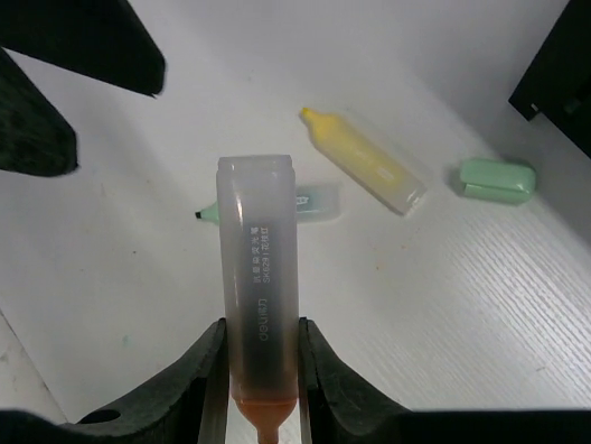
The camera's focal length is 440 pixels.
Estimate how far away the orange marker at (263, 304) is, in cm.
14.1
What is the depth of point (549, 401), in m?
0.26
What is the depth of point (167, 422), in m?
0.07
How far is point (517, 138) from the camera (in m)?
0.28
